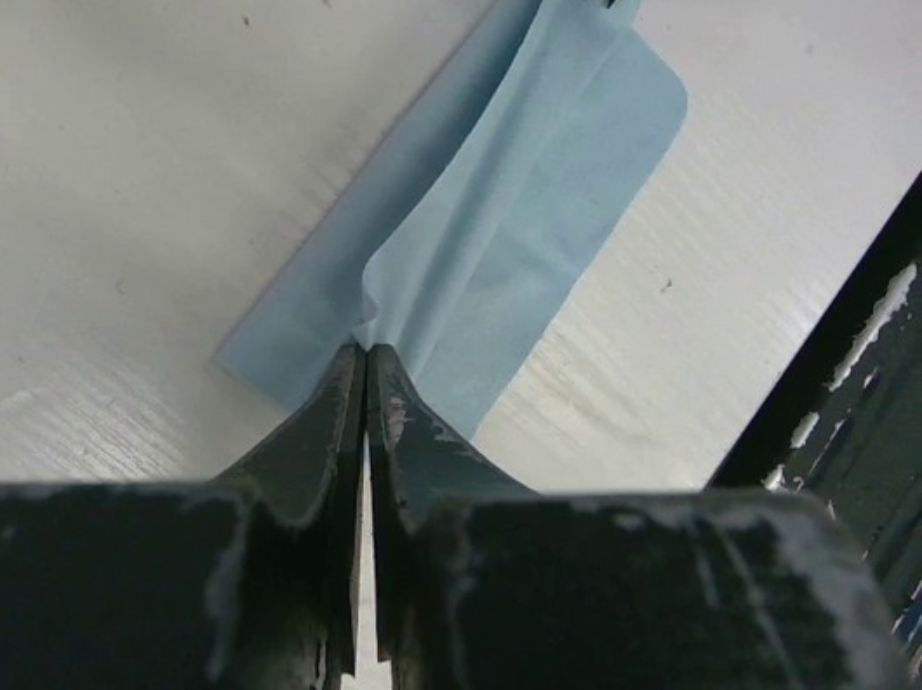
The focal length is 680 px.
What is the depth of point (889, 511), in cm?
19.3
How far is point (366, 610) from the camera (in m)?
0.081
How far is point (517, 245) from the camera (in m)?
0.176
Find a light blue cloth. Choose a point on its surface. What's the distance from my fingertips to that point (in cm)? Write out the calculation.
Where the fingertips would meet: at (364, 359), depth ≈ 14.9 cm
Light blue cloth: at (447, 256), depth ≈ 17.1 cm
Ahead = object depth − fingertip depth = 17.1 − 14.9 = 2.2 cm
Right of the fingertips ≈ 2.0 cm
Down from the fingertips ≈ -2.3 cm
Distance = √(ahead² + right² + down²) = √(2.2² + 2.0² + (-2.3)²) = 3.8 cm
